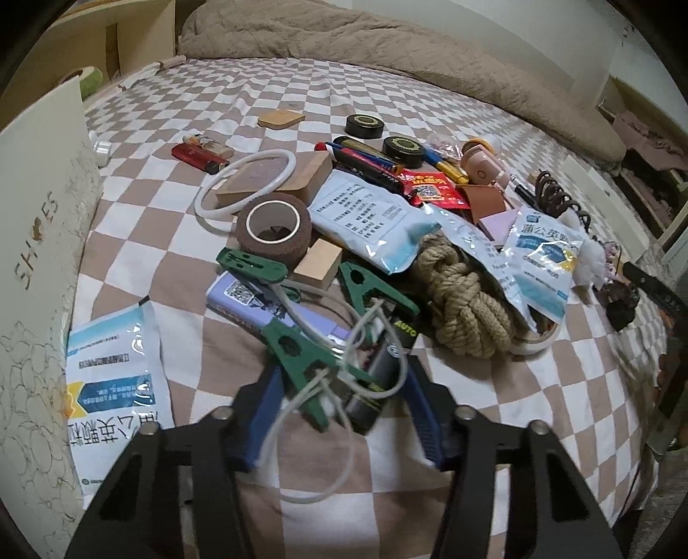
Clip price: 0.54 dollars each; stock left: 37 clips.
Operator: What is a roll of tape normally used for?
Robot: It is used for sticking, sealing or wrapping things.
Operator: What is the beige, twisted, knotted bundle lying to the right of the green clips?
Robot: It is a bundle of rope.
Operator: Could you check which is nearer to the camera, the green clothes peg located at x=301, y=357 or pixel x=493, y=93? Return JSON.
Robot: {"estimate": "green clothes peg located at x=301, y=357"}
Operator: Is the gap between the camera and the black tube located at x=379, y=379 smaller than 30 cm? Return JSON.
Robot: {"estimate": true}
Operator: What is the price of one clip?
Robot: One clip costs 0.54 dollars.
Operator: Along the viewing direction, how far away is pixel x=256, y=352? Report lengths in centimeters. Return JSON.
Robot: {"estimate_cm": 11.9}
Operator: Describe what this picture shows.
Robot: A robot gripper is over a brown-and-white checked cloth scattered with small items, including green clips, rope, rolls of tape, pens and blue-and-white packets.
